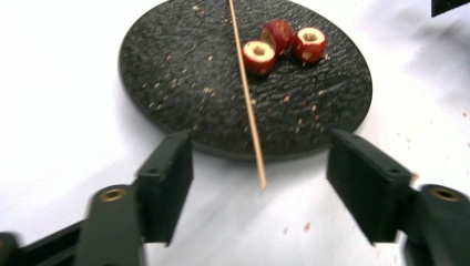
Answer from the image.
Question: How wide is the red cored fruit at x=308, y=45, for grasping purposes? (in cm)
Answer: 2.8 cm

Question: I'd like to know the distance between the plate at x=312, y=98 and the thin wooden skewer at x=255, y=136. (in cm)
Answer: 6.7 cm

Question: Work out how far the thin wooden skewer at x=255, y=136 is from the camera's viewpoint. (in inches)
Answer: 6.3 in

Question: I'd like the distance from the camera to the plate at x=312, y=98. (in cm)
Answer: 19.5 cm

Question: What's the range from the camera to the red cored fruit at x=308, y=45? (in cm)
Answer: 20.8 cm

